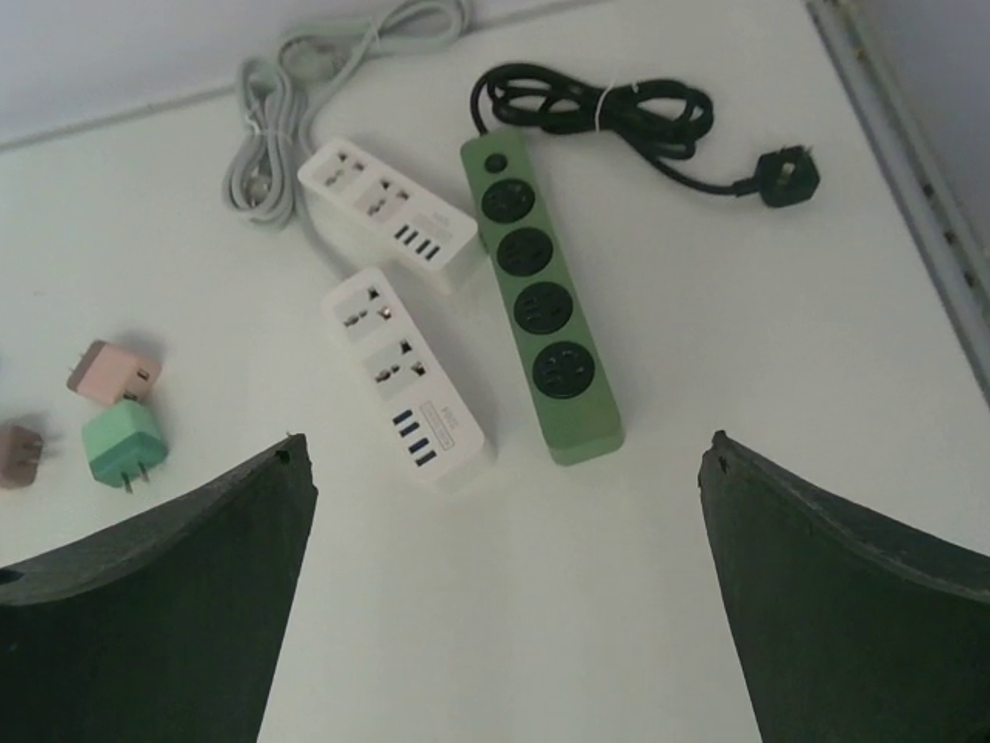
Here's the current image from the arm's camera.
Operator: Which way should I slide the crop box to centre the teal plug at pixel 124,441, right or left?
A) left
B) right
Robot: A
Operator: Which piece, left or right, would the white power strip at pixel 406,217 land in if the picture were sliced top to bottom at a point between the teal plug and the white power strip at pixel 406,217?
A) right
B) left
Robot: A
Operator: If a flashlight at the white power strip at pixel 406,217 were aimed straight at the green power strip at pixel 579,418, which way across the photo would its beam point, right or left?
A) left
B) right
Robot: B
